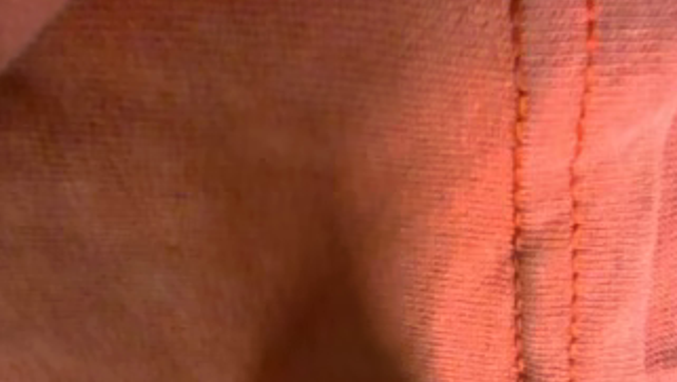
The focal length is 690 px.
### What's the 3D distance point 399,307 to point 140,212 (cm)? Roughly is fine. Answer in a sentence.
Measured in 3D, the distance from point 399,307 to point 140,212 is 3cm.

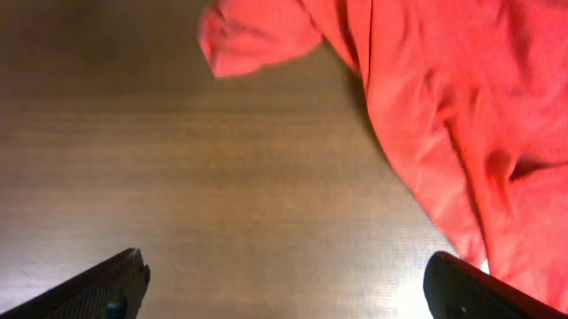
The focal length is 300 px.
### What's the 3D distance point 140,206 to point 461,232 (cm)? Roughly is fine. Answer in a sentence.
Measured in 3D, the distance from point 140,206 to point 461,232 is 32cm.

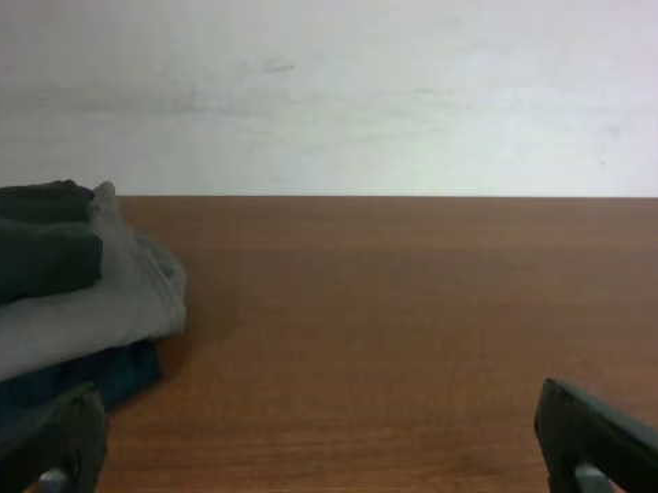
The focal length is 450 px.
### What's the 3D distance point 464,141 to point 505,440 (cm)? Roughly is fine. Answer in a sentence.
Measured in 3D, the distance from point 464,141 to point 505,440 is 42cm.

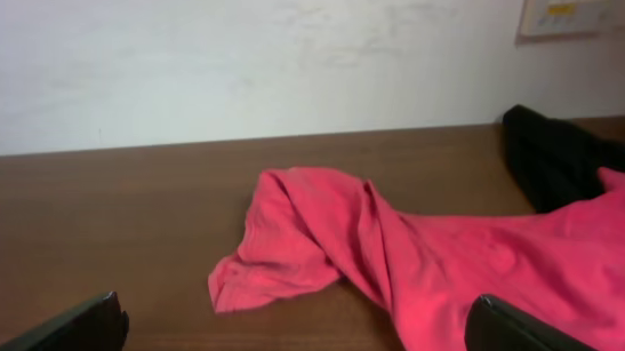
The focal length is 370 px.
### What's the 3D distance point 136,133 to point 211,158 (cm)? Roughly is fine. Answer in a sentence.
Measured in 3D, the distance from point 136,133 to point 211,158 is 16cm.

